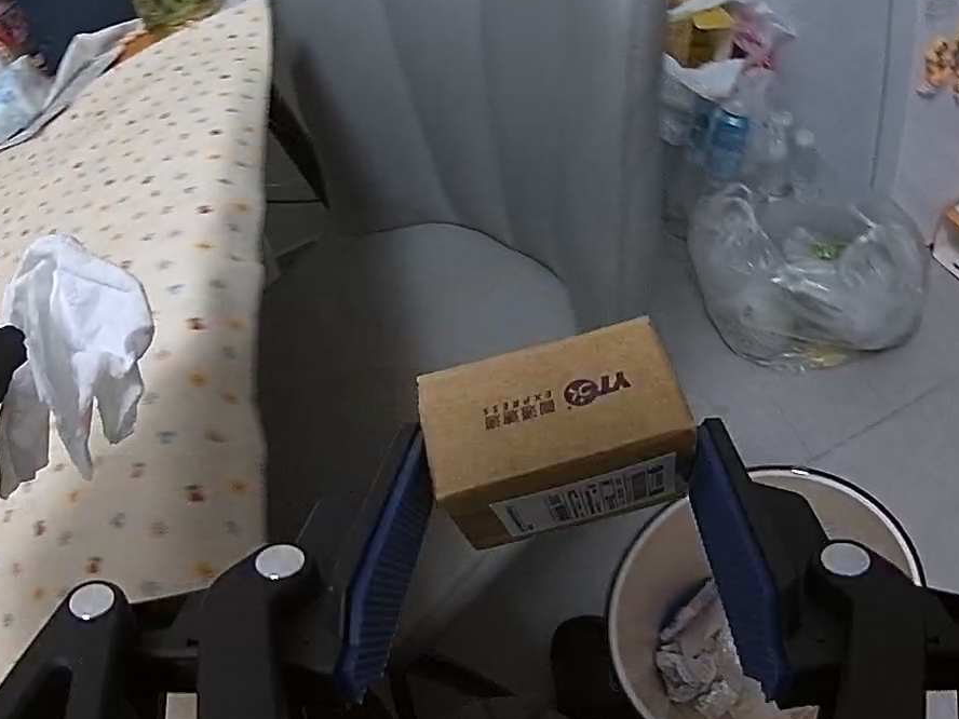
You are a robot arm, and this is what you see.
Judged by actual dimensions rather than image size, the smaller of the cardboard box at (566, 432) and the plastic bag at (806, 286) is the cardboard box.
the on-screen vertical direction for getting the plastic bag at (806, 286) to the round bin at (662, 569) is down
In the camera's frame, moving the round bin at (662, 569) to where the cardboard box at (566, 432) is takes 9 cm left, 24 cm up and 42 cm back.
direction to move the plastic bag at (806, 286) to reach the round bin at (662, 569), left or right: left
